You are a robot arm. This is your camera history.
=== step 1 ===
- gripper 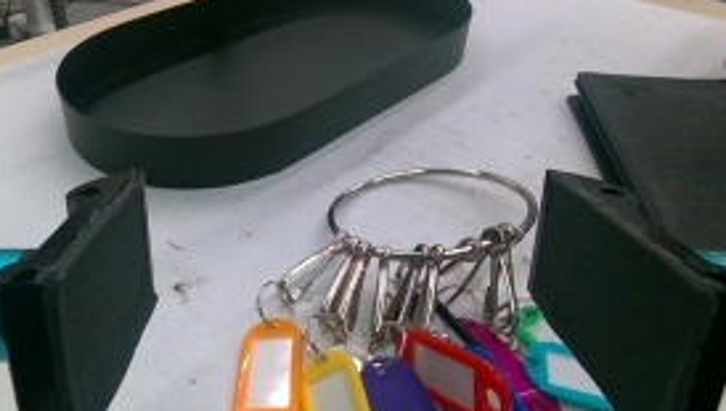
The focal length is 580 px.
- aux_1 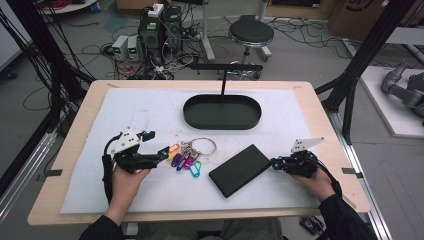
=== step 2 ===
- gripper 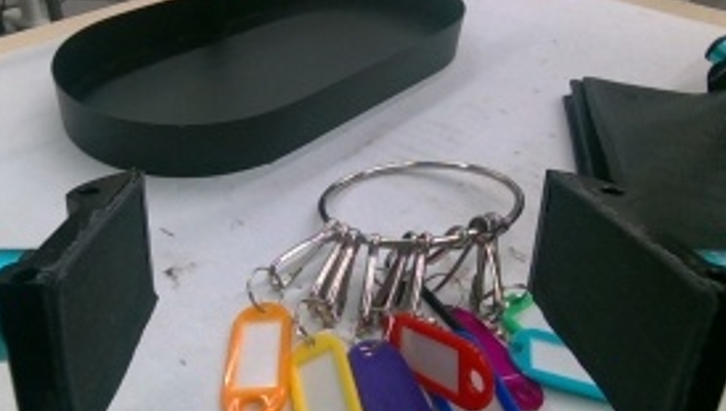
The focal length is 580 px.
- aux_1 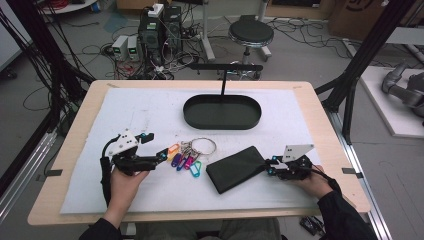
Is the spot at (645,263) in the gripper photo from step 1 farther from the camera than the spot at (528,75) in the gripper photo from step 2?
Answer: No.
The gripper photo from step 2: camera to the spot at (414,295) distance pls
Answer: Roughly 210 millimeters.
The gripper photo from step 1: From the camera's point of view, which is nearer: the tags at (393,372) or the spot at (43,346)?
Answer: The spot at (43,346).
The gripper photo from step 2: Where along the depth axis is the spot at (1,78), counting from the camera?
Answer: Roughly 335 millimeters.
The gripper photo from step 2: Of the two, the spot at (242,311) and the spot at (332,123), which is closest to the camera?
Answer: The spot at (242,311).
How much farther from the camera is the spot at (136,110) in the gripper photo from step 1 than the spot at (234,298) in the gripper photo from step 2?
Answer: 104 millimeters.
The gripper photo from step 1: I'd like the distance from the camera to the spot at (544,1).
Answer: Roughly 515 millimeters.
